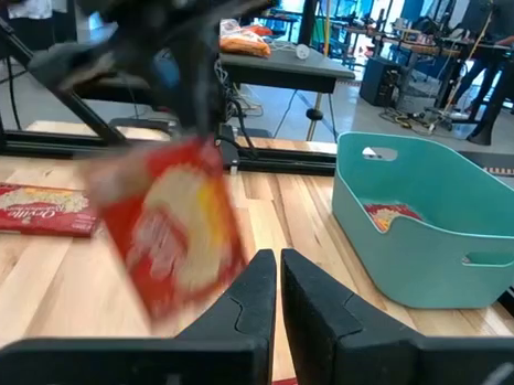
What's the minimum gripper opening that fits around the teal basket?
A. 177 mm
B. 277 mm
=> B
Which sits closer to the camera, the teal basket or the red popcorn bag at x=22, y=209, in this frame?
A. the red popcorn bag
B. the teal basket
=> B
